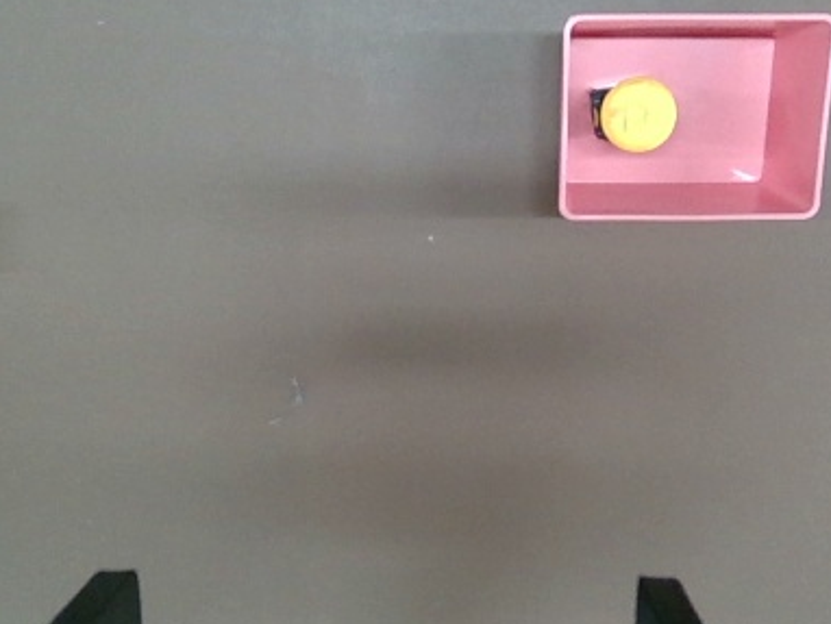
### Relative to the pink box at pixel (747, 77), is steering to the right a move away from or toward it?
Toward

### If something struck the yellow cap at pixel (636, 109) on its right as seen in the photo, would the yellow cap at pixel (636, 109) move toward the edge or the middle of the frame?
The middle

